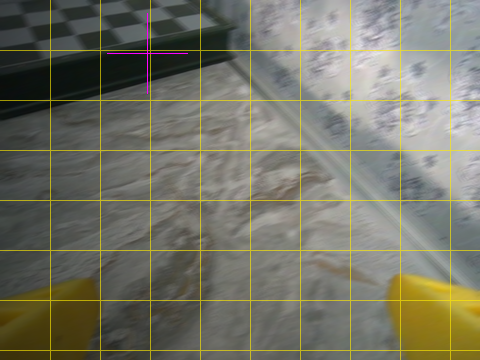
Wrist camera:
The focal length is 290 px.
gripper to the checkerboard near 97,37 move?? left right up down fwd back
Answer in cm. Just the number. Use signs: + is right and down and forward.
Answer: (-16.0, -7.8, 29.2)
